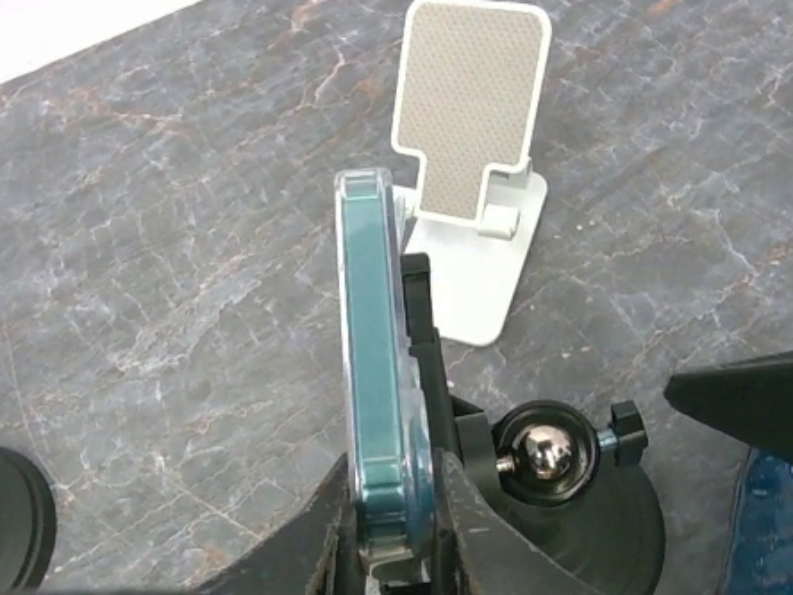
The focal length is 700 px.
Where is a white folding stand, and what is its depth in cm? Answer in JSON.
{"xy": [472, 72], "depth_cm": 30.7}
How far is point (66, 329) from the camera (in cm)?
42.3
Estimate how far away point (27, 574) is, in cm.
36.1
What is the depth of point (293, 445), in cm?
37.2
